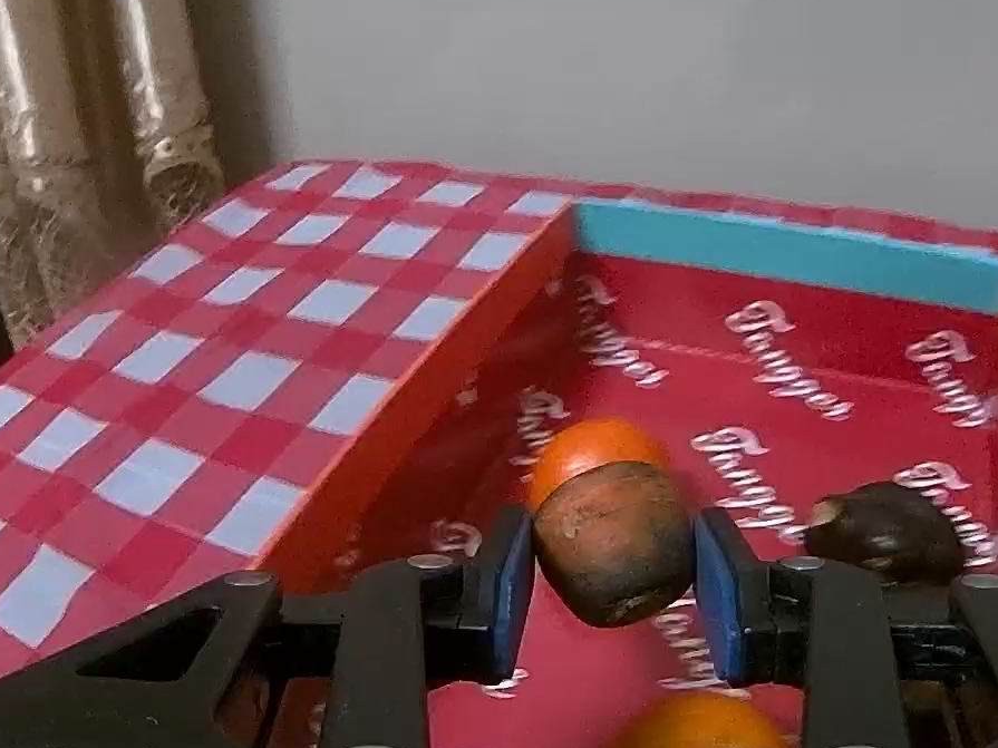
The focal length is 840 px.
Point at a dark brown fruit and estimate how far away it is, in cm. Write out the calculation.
Pixel: (612, 534)
Endpoints: (580, 473), (650, 614)
Apparent size = √((650 − 580)² + (614 − 473)²) = 157 px
Actual size ≈ 2.6 cm
Depth = focal length × actual size ÷ apparent size = 840 × 2.6 ÷ 157 = 13.9 cm
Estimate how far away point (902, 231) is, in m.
0.421
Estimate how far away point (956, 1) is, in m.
0.415
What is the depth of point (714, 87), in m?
0.485
